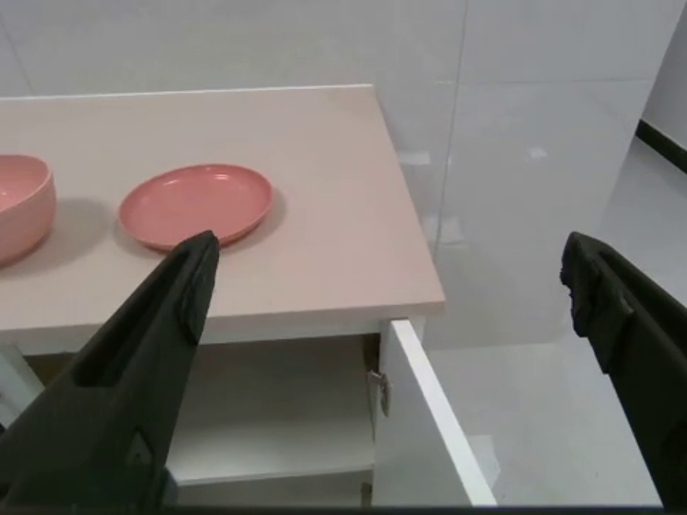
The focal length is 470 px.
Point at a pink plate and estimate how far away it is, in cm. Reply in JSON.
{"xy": [196, 203], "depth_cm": 54.9}
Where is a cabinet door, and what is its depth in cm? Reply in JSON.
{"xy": [428, 422], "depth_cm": 36.9}
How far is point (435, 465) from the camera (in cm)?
36.4
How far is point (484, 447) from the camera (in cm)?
108.7
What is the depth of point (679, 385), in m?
0.08
